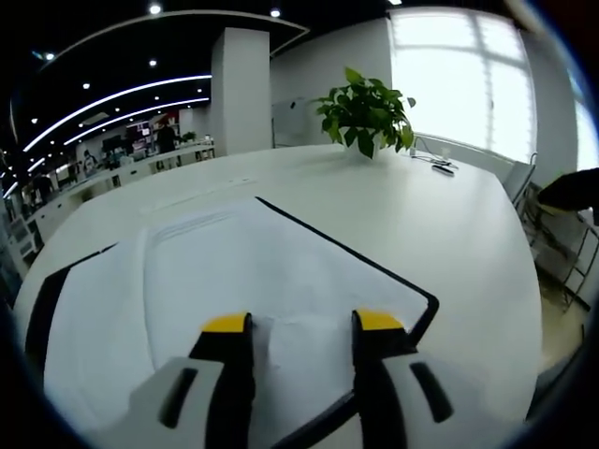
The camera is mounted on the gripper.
1. Find the distance between point (246, 102) and the camera. A rough figure will do.
2291 millimeters
2. Find the distance between point (291, 267) and the camera. A rough figure will do.
159 millimeters
3. Find the distance between point (391, 371) and the camera. A rough figure will do.
47 millimeters
4. Find the distance between point (160, 362) and the camera. A rough figure will do.
75 millimeters
5. Find the distance between point (395, 254) and the camera. A rough figure will do.
190 millimeters
